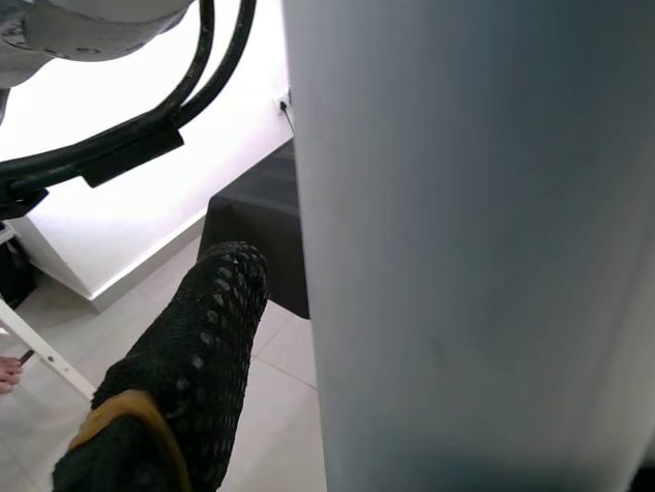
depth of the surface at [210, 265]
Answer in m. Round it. 0.09 meters
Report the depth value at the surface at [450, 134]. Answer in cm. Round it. 4 centimeters
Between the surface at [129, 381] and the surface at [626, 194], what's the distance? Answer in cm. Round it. 7 centimeters
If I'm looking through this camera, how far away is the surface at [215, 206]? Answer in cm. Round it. 58 centimeters
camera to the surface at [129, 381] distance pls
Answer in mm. 66 millimeters
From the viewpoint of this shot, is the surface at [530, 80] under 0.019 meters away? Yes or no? no
